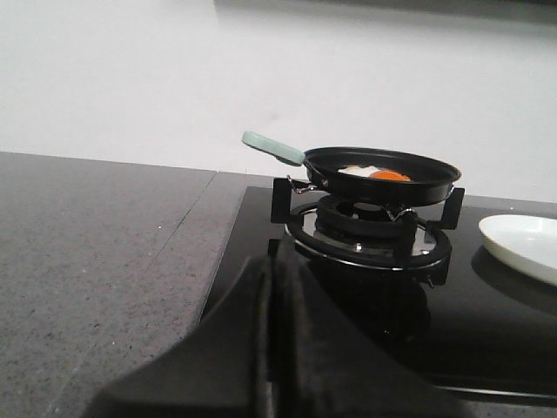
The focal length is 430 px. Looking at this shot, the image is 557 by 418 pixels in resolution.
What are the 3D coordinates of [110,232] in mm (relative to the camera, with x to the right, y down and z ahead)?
(-176, 45, 445)

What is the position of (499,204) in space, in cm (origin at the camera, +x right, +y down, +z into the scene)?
(36.5, 2.4, 71.3)

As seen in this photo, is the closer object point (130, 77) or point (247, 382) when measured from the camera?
point (247, 382)

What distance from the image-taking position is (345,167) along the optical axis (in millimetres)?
529

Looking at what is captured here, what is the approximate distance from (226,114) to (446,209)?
393 mm

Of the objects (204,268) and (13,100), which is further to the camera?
(13,100)

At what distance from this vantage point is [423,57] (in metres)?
0.693

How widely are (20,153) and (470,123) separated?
2.535 feet

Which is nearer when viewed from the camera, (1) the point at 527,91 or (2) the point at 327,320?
(2) the point at 327,320

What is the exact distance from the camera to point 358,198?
390 millimetres

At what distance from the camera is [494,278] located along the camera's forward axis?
41.2 cm

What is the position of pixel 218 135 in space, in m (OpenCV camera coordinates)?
(-0.104, -0.093, 0.734)

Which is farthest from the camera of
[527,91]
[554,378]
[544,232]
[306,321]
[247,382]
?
[527,91]

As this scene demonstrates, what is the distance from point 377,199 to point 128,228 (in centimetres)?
26.3

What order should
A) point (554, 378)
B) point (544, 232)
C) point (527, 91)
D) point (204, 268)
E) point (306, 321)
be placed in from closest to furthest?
1. point (306, 321)
2. point (554, 378)
3. point (204, 268)
4. point (544, 232)
5. point (527, 91)

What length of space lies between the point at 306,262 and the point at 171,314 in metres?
0.147

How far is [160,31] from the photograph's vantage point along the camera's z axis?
2.253ft

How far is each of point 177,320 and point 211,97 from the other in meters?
0.482

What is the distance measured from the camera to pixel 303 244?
0.434m

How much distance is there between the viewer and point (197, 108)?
721 mm

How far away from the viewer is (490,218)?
0.519 meters

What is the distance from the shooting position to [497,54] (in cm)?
69.1
